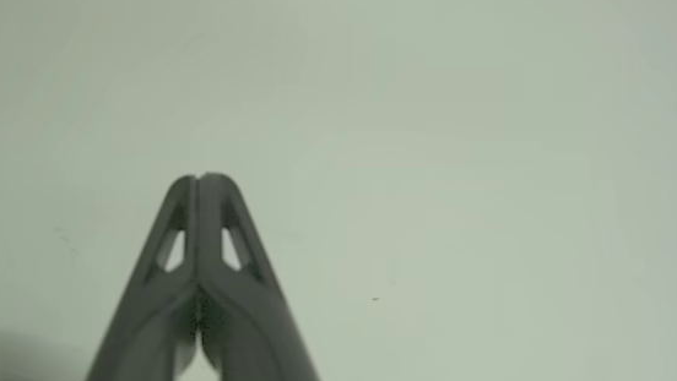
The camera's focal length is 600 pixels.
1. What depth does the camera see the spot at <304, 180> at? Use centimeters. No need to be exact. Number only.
38
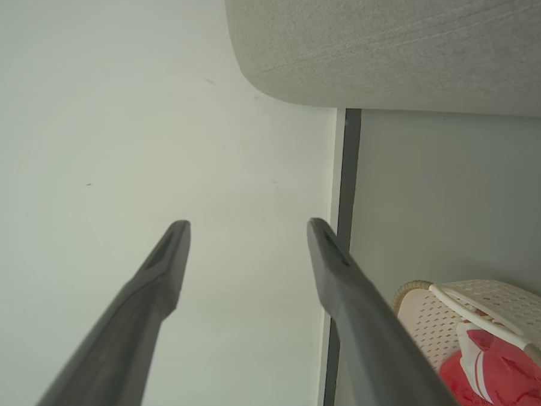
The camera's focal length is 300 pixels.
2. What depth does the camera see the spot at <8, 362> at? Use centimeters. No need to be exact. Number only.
60
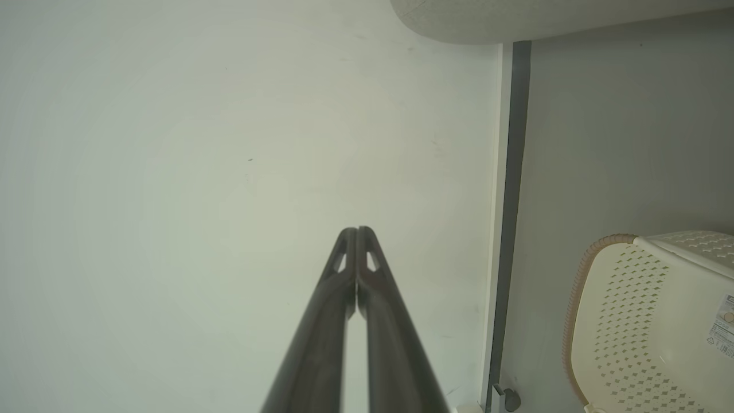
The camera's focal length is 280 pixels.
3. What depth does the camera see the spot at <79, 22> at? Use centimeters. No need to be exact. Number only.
41
